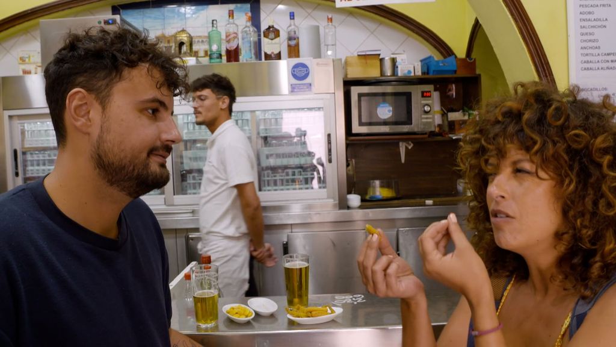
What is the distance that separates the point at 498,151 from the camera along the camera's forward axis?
1.37m

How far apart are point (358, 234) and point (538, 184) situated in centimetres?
285

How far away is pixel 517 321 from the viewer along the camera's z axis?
1431mm

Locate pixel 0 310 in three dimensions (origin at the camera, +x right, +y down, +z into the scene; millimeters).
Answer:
(-618, 275, 1028)

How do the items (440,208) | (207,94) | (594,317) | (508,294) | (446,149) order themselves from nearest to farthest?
(594,317)
(508,294)
(207,94)
(440,208)
(446,149)

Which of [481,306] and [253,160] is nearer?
[481,306]

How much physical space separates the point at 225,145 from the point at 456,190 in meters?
2.59

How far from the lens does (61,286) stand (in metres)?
1.12

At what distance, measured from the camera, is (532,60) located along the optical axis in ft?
8.02

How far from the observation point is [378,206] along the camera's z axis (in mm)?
4195

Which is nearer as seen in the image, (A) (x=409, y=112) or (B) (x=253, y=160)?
(B) (x=253, y=160)

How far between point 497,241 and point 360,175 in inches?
139

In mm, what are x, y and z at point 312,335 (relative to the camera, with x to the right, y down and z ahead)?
(15, 538, 1698)

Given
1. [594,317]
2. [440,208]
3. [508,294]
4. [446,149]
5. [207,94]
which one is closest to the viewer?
[594,317]

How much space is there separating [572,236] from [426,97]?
10.6 ft

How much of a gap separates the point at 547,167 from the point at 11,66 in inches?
200

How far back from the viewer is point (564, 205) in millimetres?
1276

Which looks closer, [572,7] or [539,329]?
[539,329]

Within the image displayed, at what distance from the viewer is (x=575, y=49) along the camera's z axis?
2.38 meters

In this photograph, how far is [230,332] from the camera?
5.58ft

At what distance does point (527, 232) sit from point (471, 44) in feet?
12.3

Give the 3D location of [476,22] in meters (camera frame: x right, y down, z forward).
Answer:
(1.49, -1.33, 4.52)

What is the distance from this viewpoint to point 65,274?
113 cm
